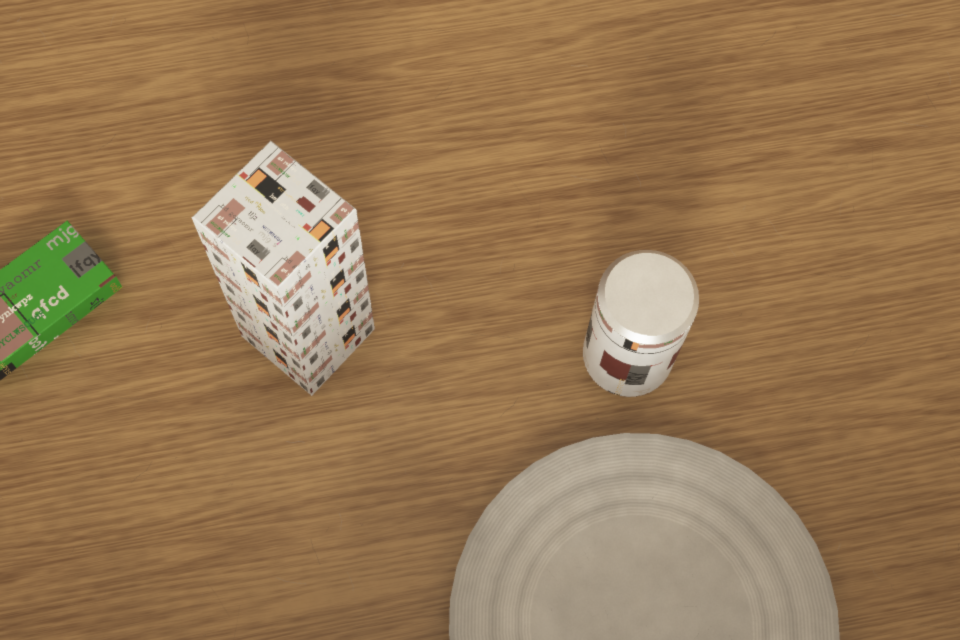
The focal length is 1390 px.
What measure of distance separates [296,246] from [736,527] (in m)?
0.372

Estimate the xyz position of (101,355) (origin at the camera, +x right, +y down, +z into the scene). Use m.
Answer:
(-0.275, 0.026, 1.011)

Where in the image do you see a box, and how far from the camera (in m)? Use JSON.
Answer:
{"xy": [289, 265], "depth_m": 0.813}

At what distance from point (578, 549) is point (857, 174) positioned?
367 millimetres

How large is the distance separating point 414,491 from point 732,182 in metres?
0.341

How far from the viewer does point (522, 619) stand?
37.19 inches

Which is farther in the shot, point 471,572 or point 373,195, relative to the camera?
point 373,195

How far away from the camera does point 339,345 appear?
0.977 metres

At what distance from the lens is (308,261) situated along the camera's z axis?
0.820 metres

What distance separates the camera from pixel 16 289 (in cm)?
100.3

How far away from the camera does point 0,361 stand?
0.984 m

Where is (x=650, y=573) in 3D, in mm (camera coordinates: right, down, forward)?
(117, 174, 959)

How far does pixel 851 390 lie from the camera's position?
101.2cm

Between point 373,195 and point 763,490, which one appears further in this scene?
point 373,195

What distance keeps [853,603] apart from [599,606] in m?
0.175

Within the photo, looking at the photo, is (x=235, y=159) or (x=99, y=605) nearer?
(x=99, y=605)

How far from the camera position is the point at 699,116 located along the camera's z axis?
3.571ft

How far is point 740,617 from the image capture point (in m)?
0.949
